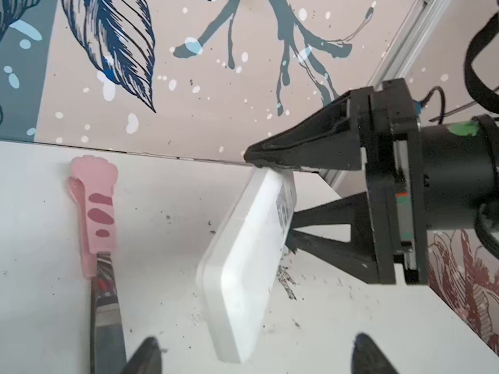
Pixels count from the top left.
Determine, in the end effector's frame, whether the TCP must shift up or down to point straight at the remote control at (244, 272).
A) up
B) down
B
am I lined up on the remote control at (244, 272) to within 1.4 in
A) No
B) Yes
B
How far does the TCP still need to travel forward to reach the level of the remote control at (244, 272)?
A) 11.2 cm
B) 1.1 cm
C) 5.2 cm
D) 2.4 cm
C
